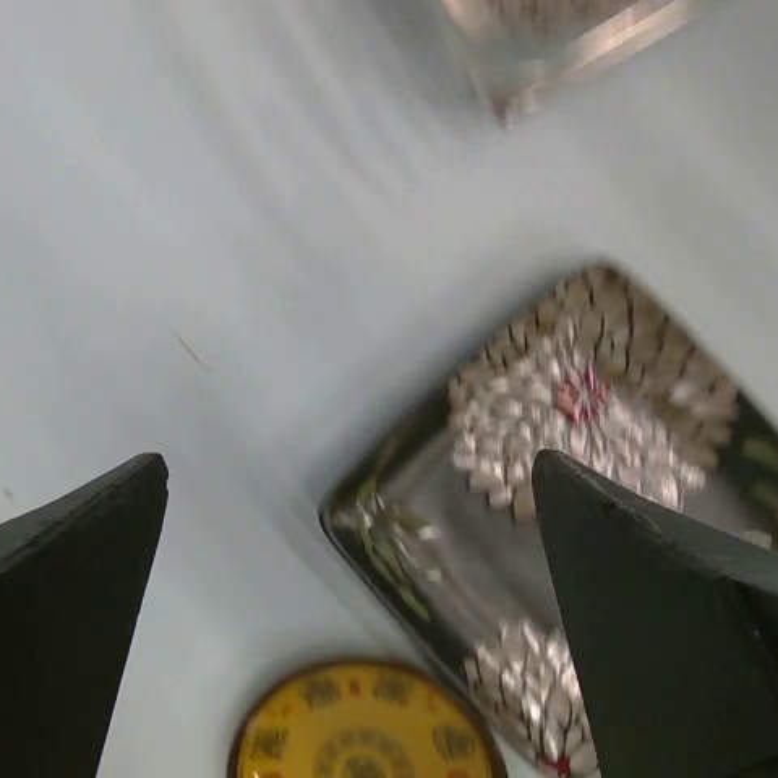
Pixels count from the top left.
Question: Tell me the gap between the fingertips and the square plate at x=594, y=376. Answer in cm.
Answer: 20.0 cm

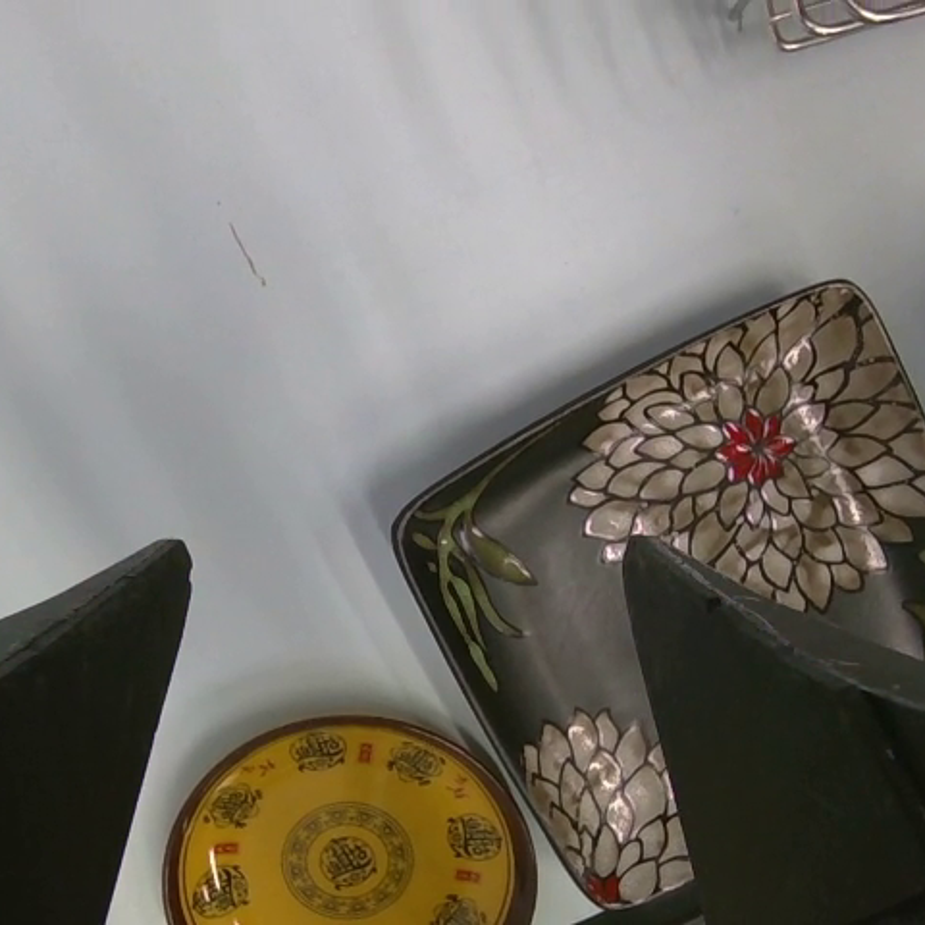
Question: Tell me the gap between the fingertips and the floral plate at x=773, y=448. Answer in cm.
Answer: 19.8 cm

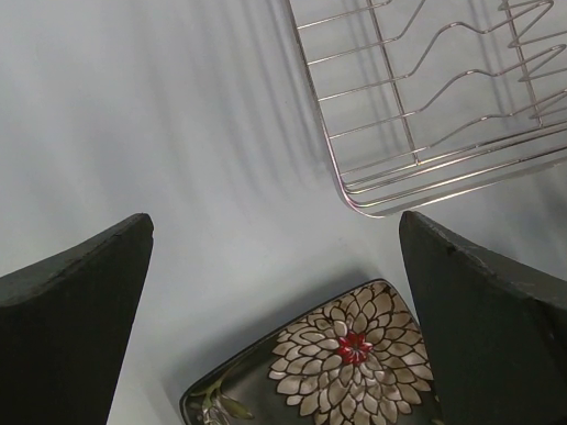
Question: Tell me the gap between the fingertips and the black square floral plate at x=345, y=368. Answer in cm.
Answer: 25.3 cm

